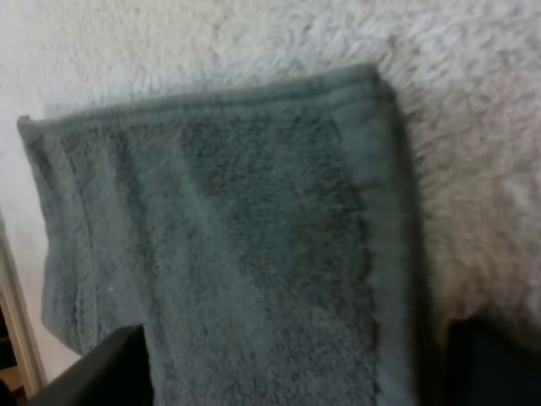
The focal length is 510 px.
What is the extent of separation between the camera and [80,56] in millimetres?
232

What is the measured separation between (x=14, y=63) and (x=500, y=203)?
31.7 centimetres

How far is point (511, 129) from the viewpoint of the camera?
0.292 feet

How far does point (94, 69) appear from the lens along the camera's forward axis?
22.3 centimetres

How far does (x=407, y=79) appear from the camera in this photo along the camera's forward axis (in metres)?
0.102

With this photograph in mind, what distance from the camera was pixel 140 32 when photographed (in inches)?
7.14

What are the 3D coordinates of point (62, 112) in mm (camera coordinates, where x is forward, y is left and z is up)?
(261, 107, 49)

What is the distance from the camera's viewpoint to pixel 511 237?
94mm

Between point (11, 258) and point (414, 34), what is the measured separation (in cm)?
57.2

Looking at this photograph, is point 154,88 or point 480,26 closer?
point 480,26

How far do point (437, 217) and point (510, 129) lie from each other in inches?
0.93

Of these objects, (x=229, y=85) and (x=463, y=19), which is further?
(x=229, y=85)

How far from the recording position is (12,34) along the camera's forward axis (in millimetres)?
307

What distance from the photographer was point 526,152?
8.8 centimetres

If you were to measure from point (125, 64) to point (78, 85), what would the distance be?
5.9cm

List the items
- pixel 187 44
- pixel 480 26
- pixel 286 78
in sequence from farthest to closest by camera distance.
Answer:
pixel 187 44, pixel 286 78, pixel 480 26

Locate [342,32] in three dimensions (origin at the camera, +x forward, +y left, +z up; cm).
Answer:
(11.1, -1.4, 3.8)

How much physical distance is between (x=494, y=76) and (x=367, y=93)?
0.028 metres

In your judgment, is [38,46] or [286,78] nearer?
[286,78]

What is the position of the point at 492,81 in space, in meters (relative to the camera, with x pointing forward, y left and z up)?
(0.089, -0.037, 0.022)

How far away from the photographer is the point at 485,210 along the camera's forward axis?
96 millimetres

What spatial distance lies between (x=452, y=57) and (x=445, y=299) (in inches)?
1.95

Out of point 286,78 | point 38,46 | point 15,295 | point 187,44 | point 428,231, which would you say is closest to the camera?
point 428,231
